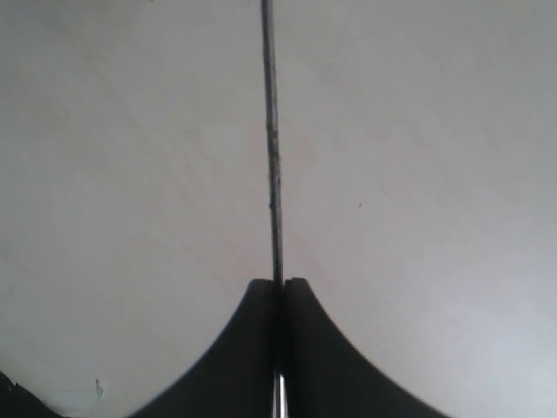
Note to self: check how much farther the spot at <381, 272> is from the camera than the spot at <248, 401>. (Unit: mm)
179 mm

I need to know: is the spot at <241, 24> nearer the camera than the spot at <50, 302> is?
yes

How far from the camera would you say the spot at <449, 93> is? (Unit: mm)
210 mm

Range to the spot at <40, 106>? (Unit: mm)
213 mm

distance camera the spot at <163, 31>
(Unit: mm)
202 mm

